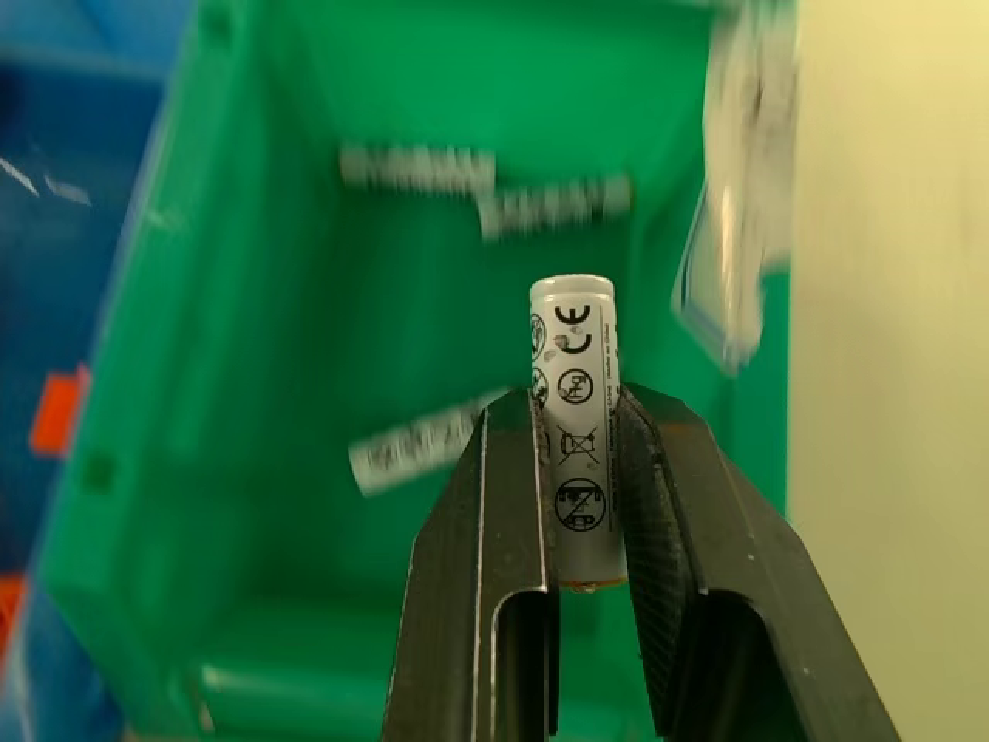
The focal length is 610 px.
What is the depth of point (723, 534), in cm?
6.0
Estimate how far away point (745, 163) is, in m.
0.114
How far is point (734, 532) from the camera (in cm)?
6.1
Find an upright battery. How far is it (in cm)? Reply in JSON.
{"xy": [574, 418], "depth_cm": 8.8}
